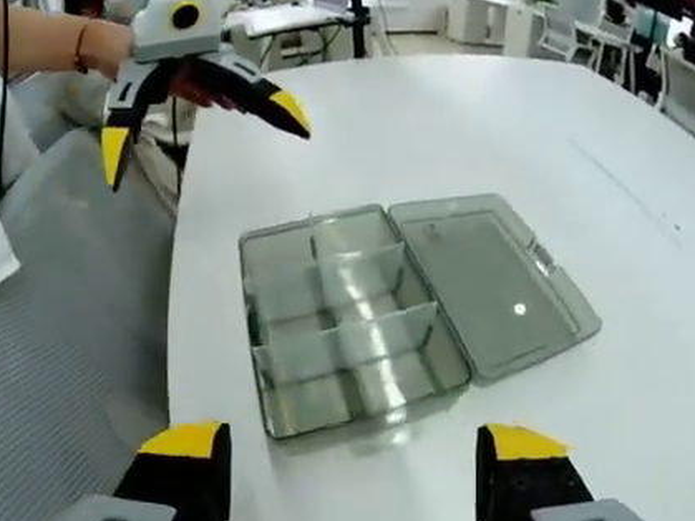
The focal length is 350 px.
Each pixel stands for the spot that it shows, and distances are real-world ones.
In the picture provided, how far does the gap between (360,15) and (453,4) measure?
13.602 ft

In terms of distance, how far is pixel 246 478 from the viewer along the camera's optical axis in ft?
0.591

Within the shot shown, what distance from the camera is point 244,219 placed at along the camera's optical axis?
34.9 cm

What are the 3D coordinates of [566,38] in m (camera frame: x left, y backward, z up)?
(-2.017, -2.316, 2.093)

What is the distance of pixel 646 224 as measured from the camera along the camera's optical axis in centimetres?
31.8

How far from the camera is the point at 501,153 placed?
16.46 inches

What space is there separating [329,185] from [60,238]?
0.276m

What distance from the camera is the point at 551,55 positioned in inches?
107.13

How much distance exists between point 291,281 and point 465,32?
4.803m

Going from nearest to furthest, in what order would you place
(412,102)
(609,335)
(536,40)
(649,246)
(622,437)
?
(622,437) → (609,335) → (649,246) → (412,102) → (536,40)

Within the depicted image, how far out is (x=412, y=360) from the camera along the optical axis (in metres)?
0.231

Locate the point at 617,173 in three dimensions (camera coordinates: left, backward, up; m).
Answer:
(-0.397, -0.394, 0.133)

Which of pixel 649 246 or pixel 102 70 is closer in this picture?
pixel 102 70

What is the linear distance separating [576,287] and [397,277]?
142 mm

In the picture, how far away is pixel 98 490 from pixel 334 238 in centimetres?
25.7

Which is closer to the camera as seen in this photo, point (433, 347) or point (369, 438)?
point (369, 438)

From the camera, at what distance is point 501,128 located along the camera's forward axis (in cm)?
47.1

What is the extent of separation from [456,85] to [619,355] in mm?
581

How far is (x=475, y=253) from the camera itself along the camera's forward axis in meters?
0.267

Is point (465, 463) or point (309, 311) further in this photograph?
point (309, 311)

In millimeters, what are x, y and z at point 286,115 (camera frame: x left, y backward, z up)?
(49, -260, 116)

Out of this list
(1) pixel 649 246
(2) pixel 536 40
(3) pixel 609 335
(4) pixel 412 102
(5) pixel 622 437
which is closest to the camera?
(5) pixel 622 437

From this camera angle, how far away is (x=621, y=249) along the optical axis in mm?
292
